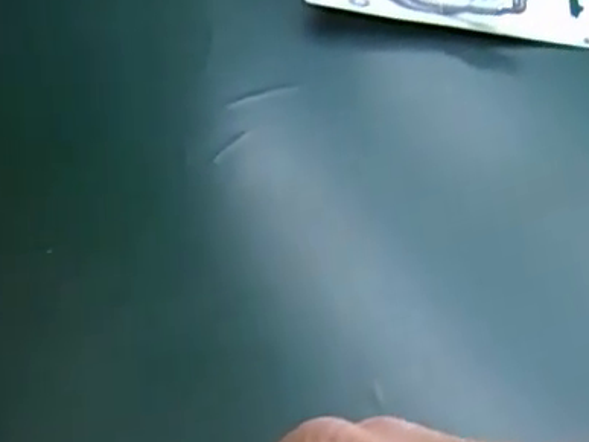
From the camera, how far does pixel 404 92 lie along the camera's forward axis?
0.60 metres

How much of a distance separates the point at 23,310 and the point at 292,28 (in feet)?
0.93

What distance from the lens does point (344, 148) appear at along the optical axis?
64.9cm

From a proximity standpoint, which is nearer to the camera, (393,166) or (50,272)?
(393,166)

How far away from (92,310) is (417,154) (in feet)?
0.91

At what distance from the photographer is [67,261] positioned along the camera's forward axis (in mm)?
720

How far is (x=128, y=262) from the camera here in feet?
2.44

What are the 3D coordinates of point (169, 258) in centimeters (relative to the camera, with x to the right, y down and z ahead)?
(-9.0, 2.6, 73.9)

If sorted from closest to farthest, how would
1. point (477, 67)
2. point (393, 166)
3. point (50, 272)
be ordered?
point (477, 67) < point (393, 166) < point (50, 272)

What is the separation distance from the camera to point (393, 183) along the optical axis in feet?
2.16

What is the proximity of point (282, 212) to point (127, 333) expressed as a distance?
0.16m

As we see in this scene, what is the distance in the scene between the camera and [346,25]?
1.939 feet

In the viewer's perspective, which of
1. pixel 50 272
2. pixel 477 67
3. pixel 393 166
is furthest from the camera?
pixel 50 272

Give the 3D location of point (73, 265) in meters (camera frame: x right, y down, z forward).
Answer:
(-0.156, 0.031, 0.727)

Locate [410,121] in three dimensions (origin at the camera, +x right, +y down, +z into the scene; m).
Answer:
(0.072, -0.062, 0.617)

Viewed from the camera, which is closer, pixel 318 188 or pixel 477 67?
pixel 477 67

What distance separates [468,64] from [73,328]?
0.36m

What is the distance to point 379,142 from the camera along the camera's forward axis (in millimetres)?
639

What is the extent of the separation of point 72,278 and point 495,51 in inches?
13.81

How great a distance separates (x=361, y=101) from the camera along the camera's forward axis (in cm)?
60.9

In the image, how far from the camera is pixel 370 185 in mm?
667
